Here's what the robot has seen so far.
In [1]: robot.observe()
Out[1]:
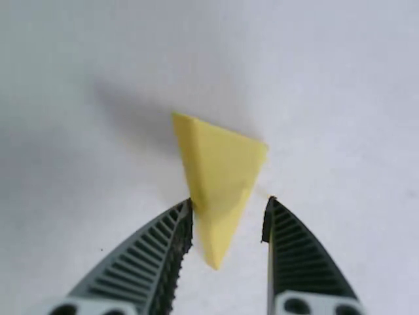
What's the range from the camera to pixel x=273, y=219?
114 millimetres.
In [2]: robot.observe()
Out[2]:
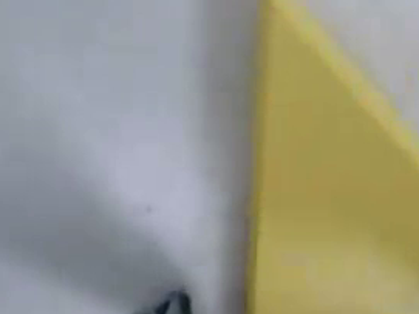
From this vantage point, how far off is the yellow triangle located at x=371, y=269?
112 millimetres.
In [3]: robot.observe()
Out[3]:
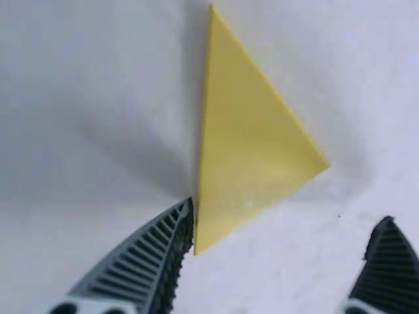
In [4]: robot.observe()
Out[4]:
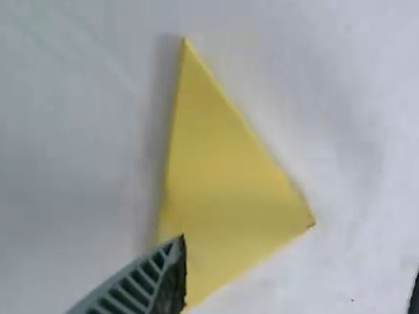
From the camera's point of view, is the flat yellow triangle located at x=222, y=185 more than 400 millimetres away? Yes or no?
No.
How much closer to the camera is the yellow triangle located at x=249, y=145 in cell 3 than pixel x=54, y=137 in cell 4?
25 millimetres.
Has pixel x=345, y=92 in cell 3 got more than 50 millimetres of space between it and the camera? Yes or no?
Yes.
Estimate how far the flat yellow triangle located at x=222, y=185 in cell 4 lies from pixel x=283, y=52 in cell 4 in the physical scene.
46 millimetres.
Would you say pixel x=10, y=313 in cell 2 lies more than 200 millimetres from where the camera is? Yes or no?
No.
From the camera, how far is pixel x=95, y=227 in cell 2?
114 millimetres.
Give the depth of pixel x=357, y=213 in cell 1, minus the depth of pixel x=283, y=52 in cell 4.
26 millimetres.
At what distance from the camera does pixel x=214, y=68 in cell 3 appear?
107 millimetres.
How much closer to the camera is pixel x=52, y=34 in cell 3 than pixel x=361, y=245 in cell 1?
66 millimetres.
